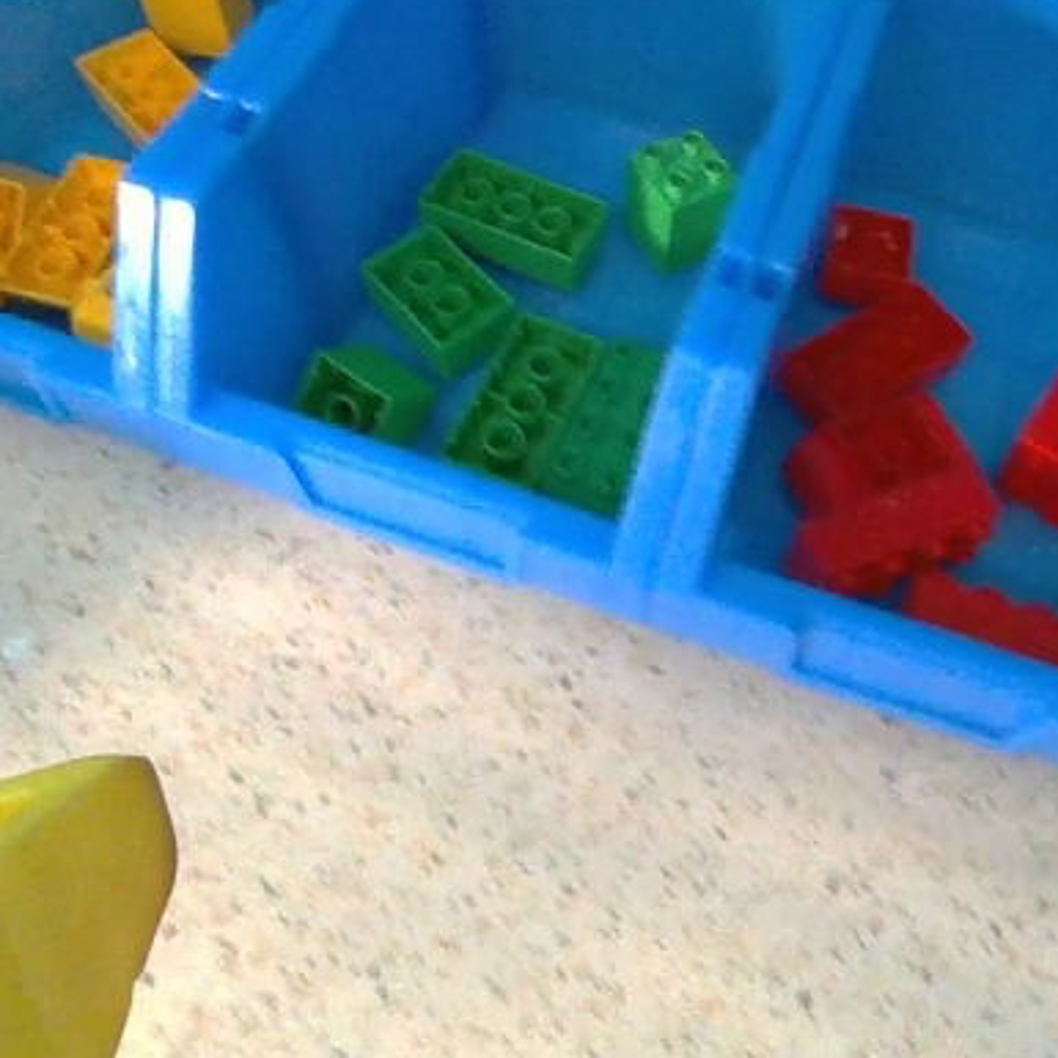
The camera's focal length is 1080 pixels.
- Which of the yellow-orange bricks at x=45, y=226 or the legos at x=504, y=306 does not have the other one to its right, from the camera's view?
= the legos
- Viewing this photo upside down, on which side of the red bricks at x=902, y=353 does the legos at x=504, y=306 appear: right or left?
= right
- If objects are stored in an array ordered by image column, with index 0 at the left, which gets the last index: the yellow-orange bricks at x=45, y=226 or the green bricks at x=435, y=292?
= the green bricks
- In a Ken Burns effect going from the green bricks at x=435, y=292 to the red bricks at x=902, y=353, does the view drift right or left?
= right
